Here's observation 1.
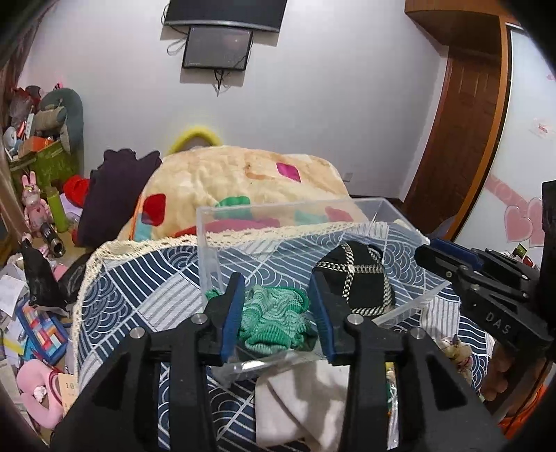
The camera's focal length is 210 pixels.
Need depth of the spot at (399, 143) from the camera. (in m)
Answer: 1.759
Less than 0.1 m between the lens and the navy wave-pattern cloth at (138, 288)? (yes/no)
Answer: no
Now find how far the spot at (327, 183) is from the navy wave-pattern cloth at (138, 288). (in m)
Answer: 0.718
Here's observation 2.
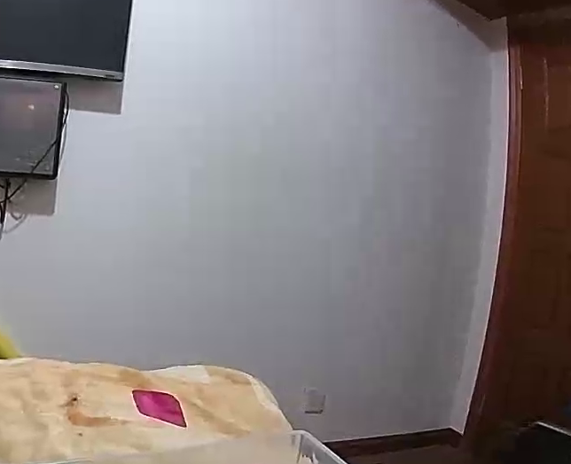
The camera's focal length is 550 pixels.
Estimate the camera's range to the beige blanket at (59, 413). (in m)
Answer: 0.724
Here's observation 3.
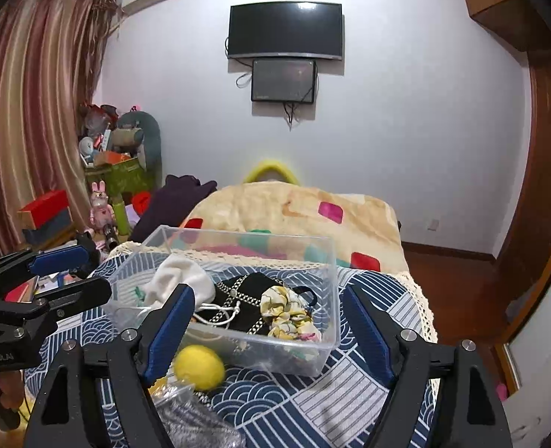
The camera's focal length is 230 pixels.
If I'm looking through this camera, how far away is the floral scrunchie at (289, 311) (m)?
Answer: 0.226
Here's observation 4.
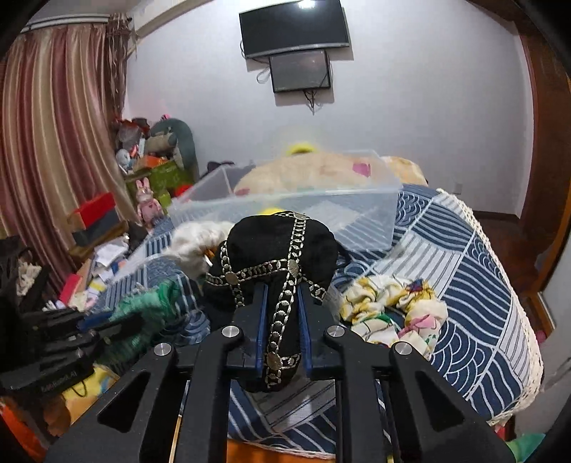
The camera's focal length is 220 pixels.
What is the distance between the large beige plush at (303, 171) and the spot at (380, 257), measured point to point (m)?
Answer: 0.613
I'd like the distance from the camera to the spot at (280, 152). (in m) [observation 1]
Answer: 1.539
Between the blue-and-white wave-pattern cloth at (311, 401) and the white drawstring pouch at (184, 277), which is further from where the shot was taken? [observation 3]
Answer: white drawstring pouch
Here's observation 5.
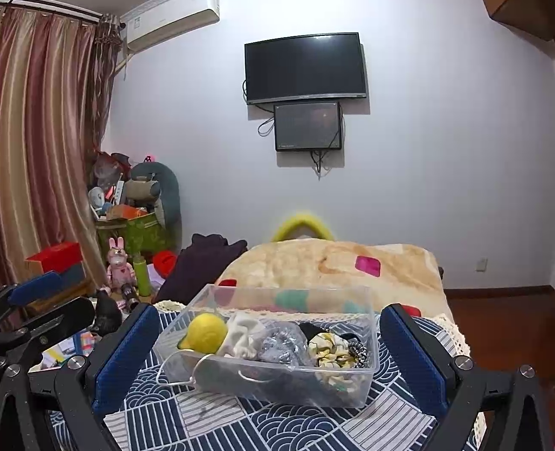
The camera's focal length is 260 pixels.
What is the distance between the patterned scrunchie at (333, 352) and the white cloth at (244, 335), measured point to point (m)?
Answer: 0.107
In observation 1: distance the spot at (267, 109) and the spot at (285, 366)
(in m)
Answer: 1.485
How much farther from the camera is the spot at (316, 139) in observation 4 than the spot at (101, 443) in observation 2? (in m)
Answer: 0.786
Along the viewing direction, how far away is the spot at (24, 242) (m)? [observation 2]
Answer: 1.454
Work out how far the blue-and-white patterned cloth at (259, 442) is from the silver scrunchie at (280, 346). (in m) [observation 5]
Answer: 0.113
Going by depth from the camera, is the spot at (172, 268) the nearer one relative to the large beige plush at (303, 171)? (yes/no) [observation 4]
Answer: yes
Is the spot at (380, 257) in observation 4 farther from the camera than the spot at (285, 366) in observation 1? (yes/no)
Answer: yes
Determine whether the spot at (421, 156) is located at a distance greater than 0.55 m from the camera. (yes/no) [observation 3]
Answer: yes
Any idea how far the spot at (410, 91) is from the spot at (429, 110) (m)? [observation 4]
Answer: 0.191
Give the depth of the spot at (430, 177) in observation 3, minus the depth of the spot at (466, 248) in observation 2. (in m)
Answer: -1.043
